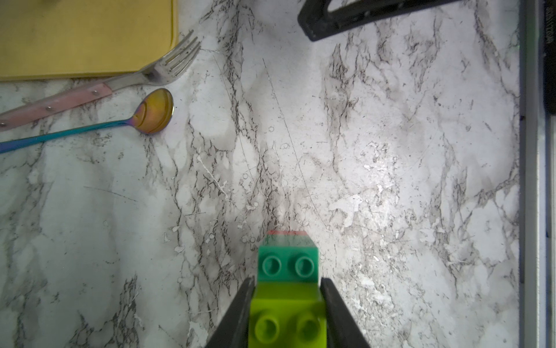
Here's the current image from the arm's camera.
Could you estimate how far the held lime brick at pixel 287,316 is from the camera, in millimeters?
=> Around 70 millimetres
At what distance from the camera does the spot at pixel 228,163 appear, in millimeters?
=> Around 177 millimetres
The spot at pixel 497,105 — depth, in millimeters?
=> Around 201 millimetres
